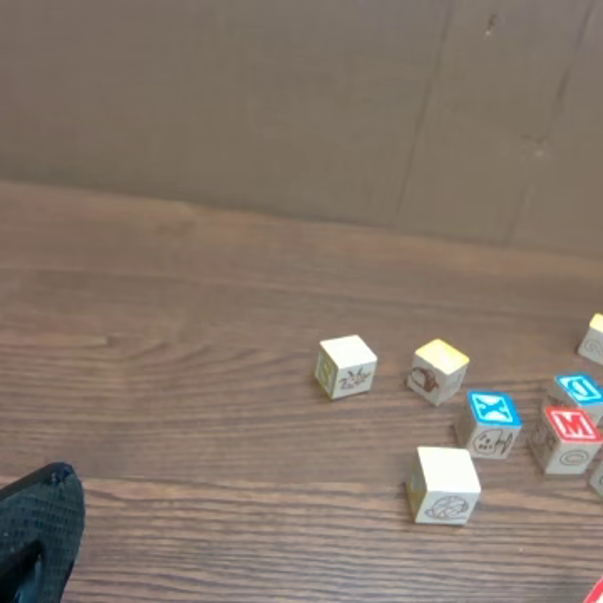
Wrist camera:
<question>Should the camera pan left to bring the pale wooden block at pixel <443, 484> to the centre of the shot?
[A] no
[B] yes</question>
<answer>[A]</answer>
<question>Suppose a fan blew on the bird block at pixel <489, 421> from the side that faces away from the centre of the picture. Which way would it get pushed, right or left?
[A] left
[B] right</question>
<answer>[A]</answer>
